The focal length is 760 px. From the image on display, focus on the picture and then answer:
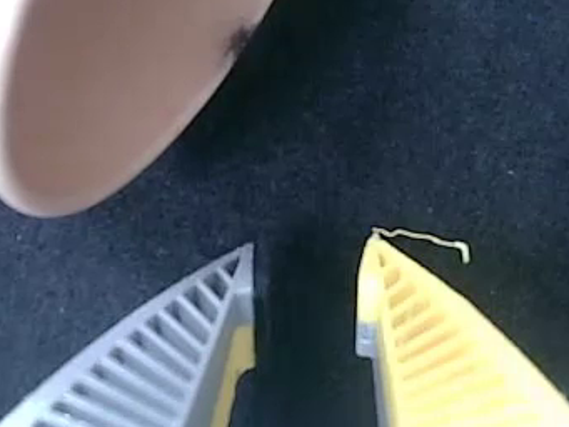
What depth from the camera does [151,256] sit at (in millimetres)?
142

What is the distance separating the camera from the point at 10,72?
75 millimetres

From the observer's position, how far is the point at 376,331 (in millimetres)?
111

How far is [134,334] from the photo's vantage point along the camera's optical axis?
0.344 ft

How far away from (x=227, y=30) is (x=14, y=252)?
60mm

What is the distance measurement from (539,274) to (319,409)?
0.05 m

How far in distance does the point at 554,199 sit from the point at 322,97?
0.05m

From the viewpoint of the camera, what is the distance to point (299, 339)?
0.14 m

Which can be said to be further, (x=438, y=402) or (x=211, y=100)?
(x=211, y=100)

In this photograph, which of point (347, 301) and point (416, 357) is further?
point (347, 301)

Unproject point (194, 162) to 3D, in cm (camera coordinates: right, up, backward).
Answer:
(-1.7, 1.0, -14.2)

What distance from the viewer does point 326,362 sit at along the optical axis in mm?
139

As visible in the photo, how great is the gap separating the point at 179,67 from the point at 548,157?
68 millimetres

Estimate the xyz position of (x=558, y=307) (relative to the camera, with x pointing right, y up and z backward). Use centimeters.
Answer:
(4.8, -1.6, -13.5)

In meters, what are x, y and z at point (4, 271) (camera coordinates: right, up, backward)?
(-0.053, -0.011, -0.145)

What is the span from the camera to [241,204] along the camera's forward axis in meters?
0.14

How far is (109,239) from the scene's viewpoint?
0.470 feet

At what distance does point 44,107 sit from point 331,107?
66mm

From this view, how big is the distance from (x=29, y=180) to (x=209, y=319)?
35 mm

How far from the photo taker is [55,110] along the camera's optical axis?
0.288 feet

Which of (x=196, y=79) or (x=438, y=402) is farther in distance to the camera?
(x=196, y=79)
